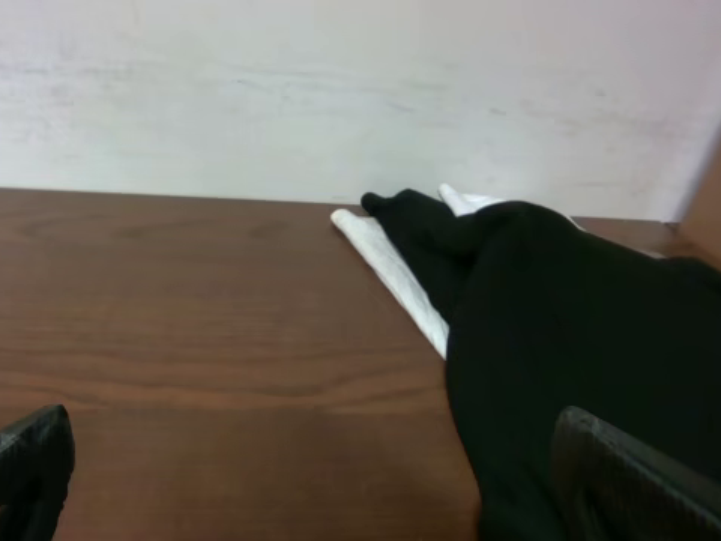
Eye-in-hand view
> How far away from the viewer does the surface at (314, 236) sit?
The distance between the lens and the surface at (314, 236) is 53.8cm.
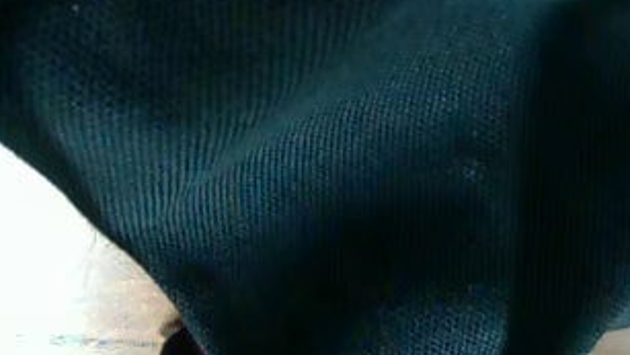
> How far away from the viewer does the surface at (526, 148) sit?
The distance between the lens and the surface at (526, 148) is 10.3cm.
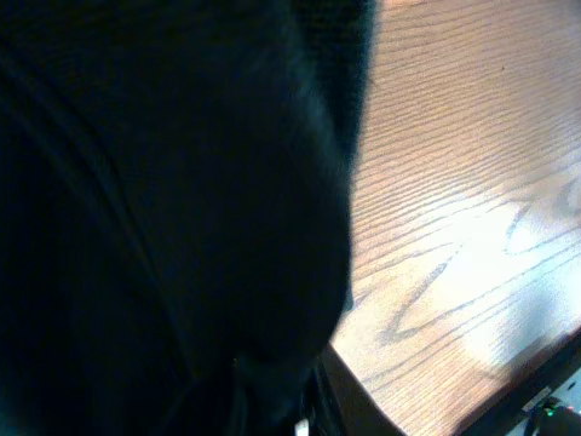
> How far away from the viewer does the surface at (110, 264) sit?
The distance between the lens and the surface at (110, 264) is 18.2cm.
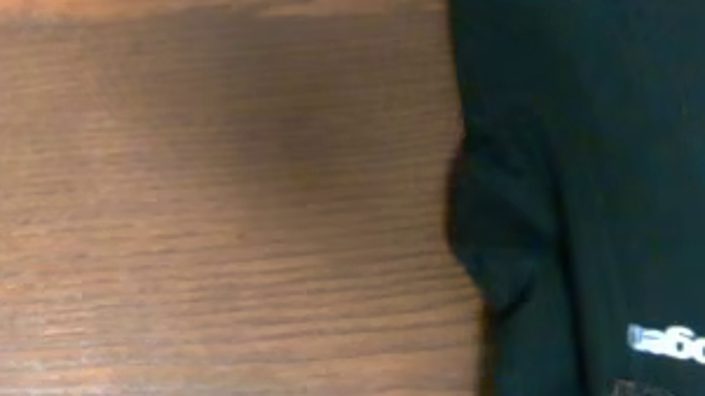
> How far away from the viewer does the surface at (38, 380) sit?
The distance between the lens and the surface at (38, 380) is 28.3cm.
